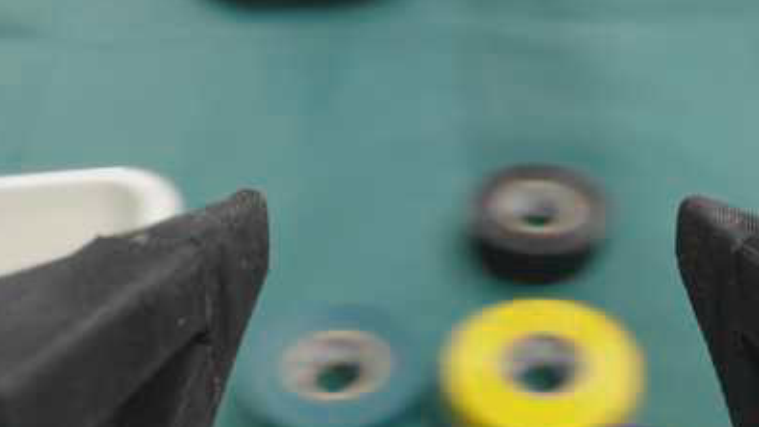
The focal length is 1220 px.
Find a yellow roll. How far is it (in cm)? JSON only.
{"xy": [540, 374], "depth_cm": 51.5}
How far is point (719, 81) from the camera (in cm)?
69.5
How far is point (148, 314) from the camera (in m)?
0.117
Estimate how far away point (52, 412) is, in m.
0.096
